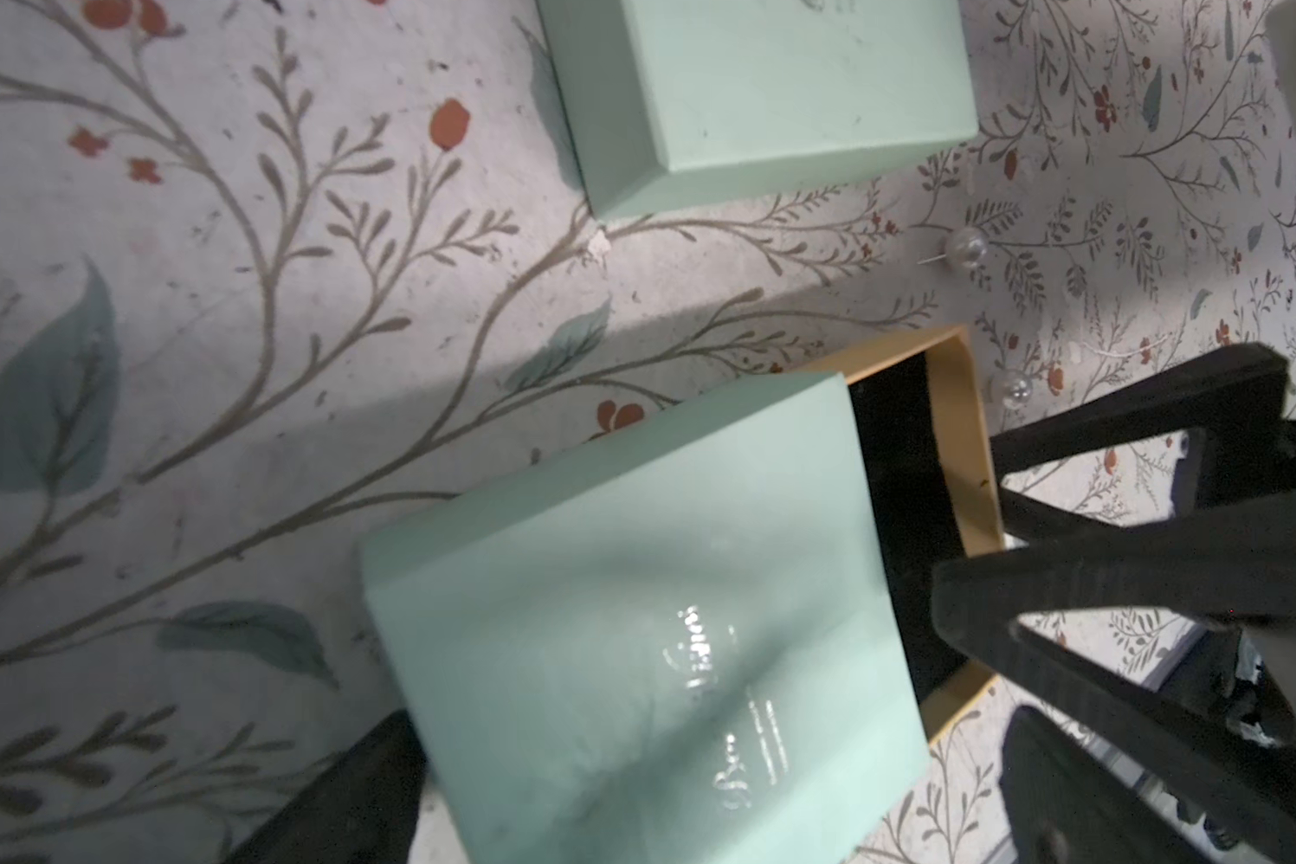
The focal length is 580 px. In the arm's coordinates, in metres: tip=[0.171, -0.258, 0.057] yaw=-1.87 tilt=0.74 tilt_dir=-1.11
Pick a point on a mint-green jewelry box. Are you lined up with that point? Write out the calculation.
Mint-green jewelry box: pixel (753, 29)
Spot straight below the gripper: (709, 739)
Error right in the picture: about 0.013 m
Error up in the picture: about 0.116 m
Picture right, in the arm's axes = (cos(yaw), sin(yaw)) = (cos(-1.87), sin(-1.87)) = (-0.295, -0.956)
Picture up, in the arm's axes = (-sin(yaw), cos(yaw)) = (0.956, -0.295)
Move = error right * picture right + error up * picture up = 0.013 * (-0.295, -0.956) + 0.116 * (0.956, -0.295) = (0.107, -0.047) m
Goal = tip + move = (0.171, -0.258) + (0.107, -0.047) = (0.278, -0.305) m
Length of the move = sqrt(0.107^2 + (-0.047)^2) = 0.117 m
Lined up (within 0.02 m)? 0.117 >= 0.02, so no
